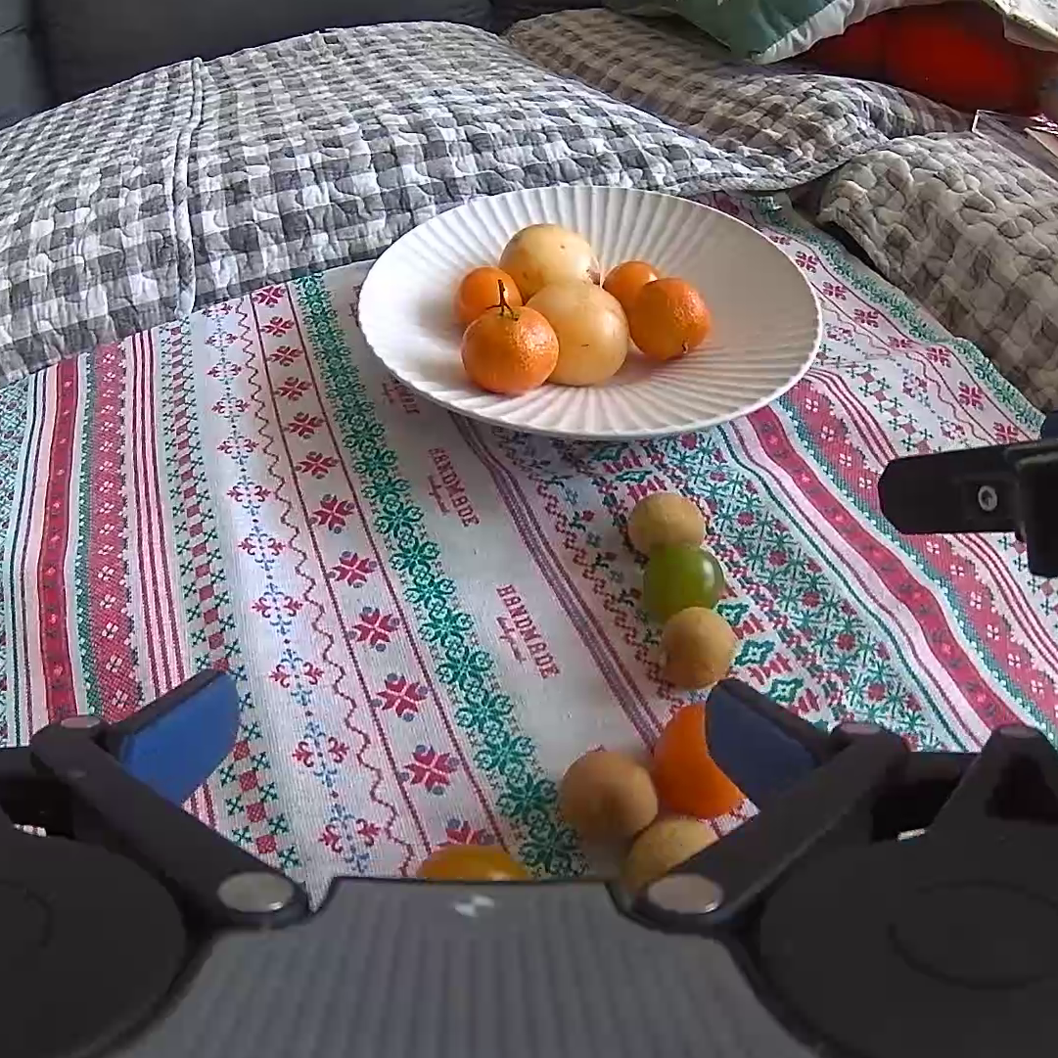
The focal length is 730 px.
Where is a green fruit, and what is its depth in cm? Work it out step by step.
Location: (681, 578)
Endpoints: (643, 589), (720, 569)
Apparent size = sqrt((720 - 643)^2 + (589 - 569)^2) = 80 px
Physical size ≈ 2.8 cm
Depth = focal length * physical size / apparent size = 730 * 2.8 / 80 = 25.5 cm
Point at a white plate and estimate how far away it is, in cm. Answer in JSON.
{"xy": [763, 304], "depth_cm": 31.8}
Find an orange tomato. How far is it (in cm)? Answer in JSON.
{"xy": [687, 777], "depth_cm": 19.0}
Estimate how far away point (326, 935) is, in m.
0.06
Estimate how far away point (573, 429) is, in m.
0.26
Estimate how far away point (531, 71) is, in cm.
54.7
